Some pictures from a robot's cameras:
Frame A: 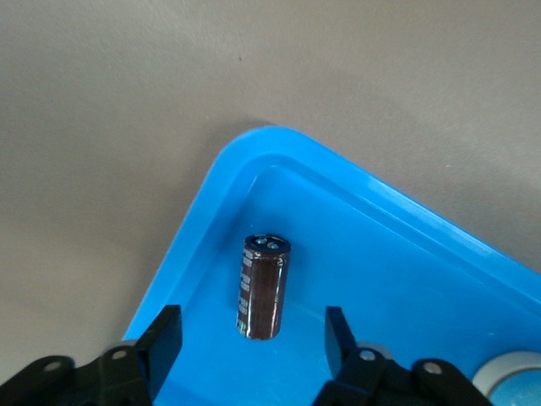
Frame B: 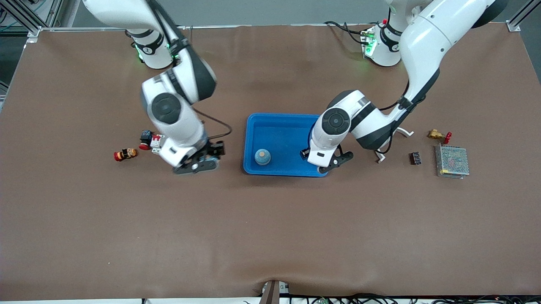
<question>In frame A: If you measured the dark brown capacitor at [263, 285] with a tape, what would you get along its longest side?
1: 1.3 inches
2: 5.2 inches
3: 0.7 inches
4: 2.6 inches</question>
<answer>4</answer>
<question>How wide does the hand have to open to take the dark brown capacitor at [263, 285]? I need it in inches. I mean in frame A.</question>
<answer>1.1 inches.</answer>
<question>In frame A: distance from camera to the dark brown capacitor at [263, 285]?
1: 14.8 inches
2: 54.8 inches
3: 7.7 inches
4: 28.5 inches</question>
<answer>3</answer>
